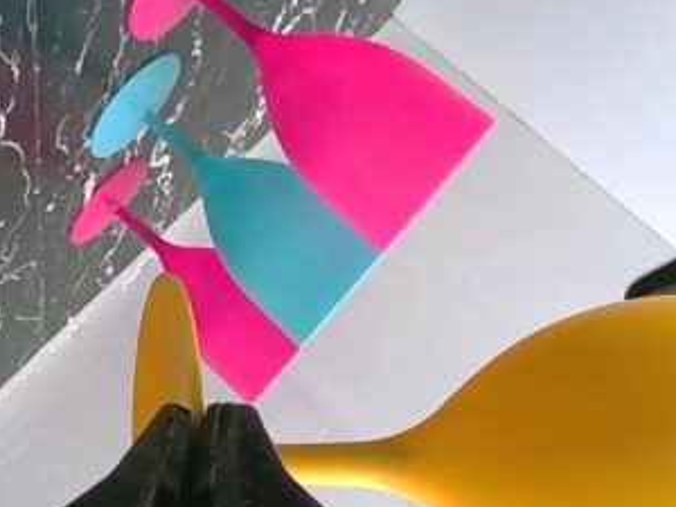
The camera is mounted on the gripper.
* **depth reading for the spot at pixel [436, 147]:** 39.4 cm.
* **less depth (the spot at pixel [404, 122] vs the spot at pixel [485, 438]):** The spot at pixel [485, 438].
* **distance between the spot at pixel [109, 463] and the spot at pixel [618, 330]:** 62.7 cm.
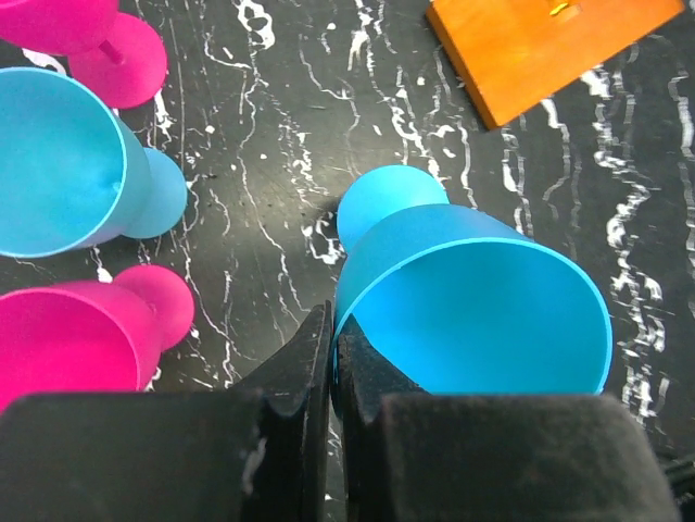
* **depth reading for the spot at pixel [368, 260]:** 13.1 cm.
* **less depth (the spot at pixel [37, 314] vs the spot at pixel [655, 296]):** The spot at pixel [37, 314].
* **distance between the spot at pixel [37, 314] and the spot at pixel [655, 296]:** 52.8 cm.
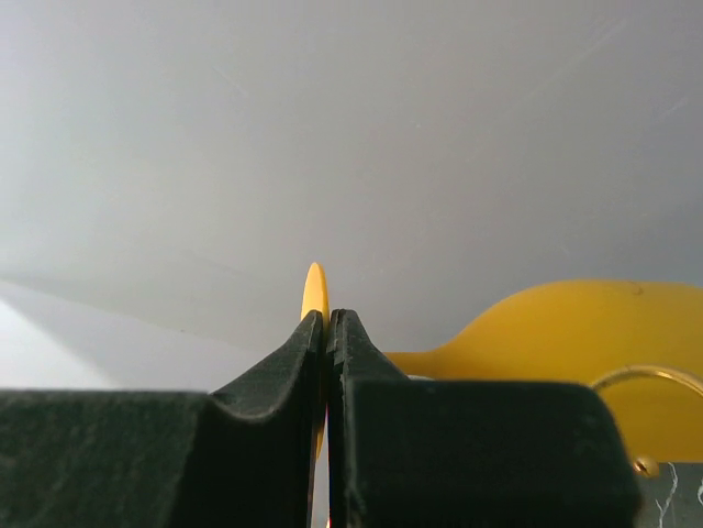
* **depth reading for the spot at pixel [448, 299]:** 55.1 cm.
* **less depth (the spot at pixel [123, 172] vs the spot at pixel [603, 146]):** The spot at pixel [603, 146].
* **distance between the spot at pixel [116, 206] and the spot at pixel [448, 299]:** 42.4 cm.
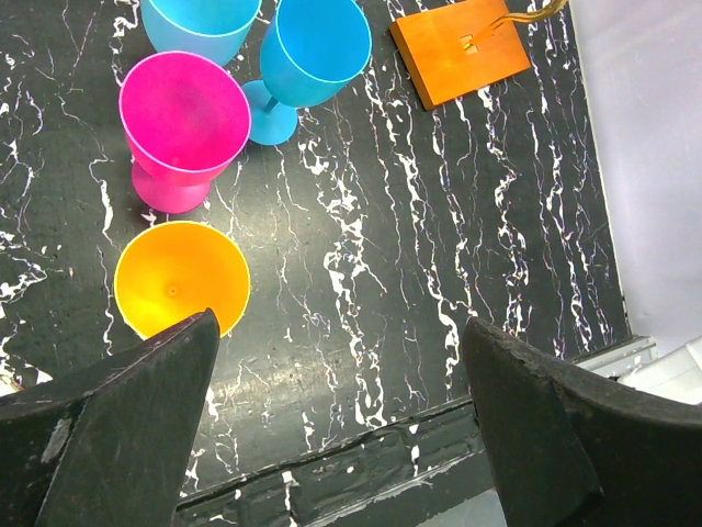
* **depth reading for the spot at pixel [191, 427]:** 12.4 cm.
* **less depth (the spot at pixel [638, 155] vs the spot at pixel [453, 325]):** The spot at pixel [453, 325].
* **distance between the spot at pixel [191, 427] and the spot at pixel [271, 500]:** 38.5 cm.
